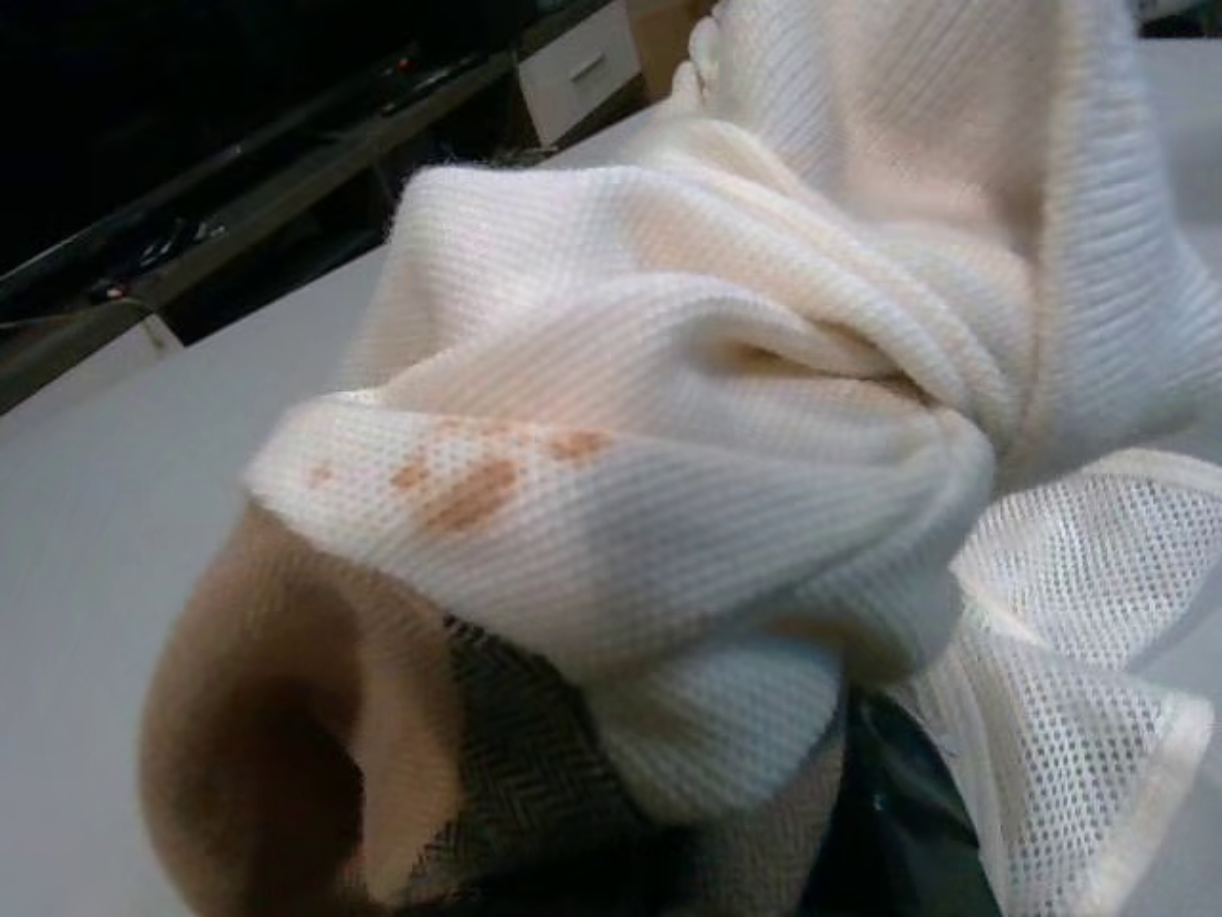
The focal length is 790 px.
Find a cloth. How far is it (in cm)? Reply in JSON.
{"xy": [673, 428], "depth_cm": 5.2}
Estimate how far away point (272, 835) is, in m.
0.069
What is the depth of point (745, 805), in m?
0.053
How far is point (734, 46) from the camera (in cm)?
6.4
